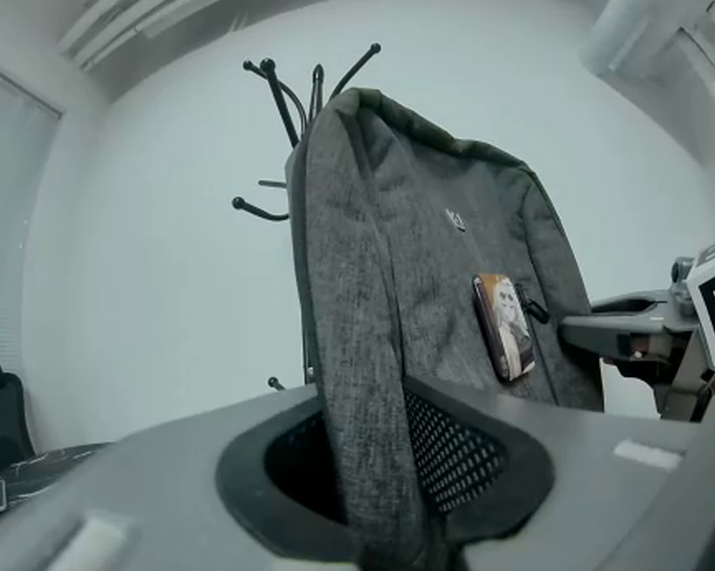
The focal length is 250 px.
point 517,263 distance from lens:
20.9 cm
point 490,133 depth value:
63.4 cm
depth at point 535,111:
60.8 cm
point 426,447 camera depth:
8.8 cm
